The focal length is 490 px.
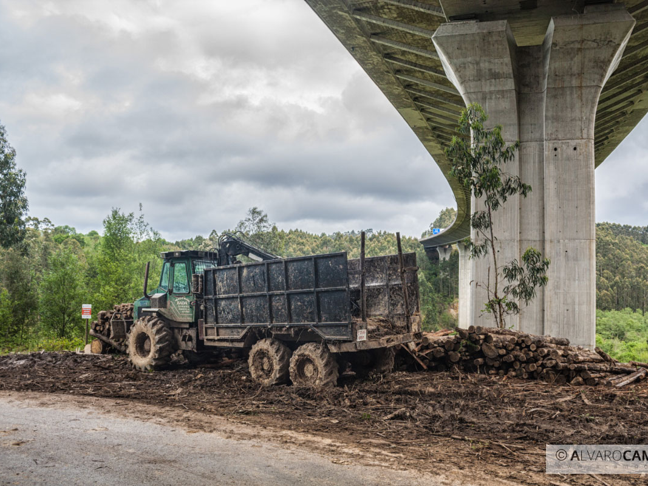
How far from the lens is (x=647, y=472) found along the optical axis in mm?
4505

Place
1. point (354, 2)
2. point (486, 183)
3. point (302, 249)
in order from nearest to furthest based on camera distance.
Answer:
point (486, 183) → point (354, 2) → point (302, 249)

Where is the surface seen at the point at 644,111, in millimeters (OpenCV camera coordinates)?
(14214, -5837, 21215)

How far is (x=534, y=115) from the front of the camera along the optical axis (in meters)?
11.3

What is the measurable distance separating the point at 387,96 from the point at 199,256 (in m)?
10.7

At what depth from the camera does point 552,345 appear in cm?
891

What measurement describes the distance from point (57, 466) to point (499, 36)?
36.4ft

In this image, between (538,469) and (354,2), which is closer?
(538,469)

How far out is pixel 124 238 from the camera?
120 ft

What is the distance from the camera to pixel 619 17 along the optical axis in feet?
32.7

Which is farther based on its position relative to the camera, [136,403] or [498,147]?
[498,147]

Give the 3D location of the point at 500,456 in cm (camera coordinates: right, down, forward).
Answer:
(185, 223, 503)

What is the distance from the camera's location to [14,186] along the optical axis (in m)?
34.8

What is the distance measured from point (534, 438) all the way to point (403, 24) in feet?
36.3

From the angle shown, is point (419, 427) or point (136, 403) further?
point (136, 403)

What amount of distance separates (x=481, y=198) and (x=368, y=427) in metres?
6.52

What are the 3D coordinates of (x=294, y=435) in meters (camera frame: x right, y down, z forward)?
(-0.37, 2.40, 6.08)

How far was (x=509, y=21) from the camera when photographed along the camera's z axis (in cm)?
1153

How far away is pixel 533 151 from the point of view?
11318mm

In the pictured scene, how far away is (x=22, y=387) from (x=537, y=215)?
38.1ft

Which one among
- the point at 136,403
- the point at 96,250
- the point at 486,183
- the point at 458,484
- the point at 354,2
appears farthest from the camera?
the point at 96,250

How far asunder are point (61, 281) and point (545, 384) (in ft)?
97.8

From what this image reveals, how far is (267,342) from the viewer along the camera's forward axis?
9.06 m
